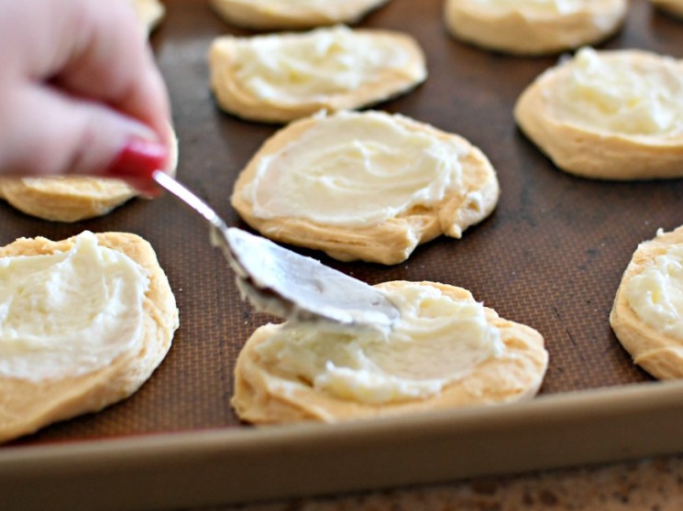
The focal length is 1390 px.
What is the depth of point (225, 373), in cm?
36.6
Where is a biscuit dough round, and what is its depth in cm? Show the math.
Position in the image: (319, 405)
Opposite edges: (232, 398), (547, 359)
Apparent size = √((547 - 232)² + (398 - 359)²) = 317 px
Real size ≈ 8.0 cm
Distance from the camera = focal length · real size / apparent size = 1390 · 8.0 / 317 = 35.1 cm
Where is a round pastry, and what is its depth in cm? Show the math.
Position in the image: (390, 365)
Opposite edges: (235, 382), (542, 342)
Apparent size = √((542 - 235)² + (382 - 342)²) = 310 px
Real size ≈ 7.9 cm
Distance from the camera = focal length · real size / apparent size = 1390 · 7.9 / 310 = 35.4 cm
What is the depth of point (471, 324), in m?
0.365
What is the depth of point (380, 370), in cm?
35.3
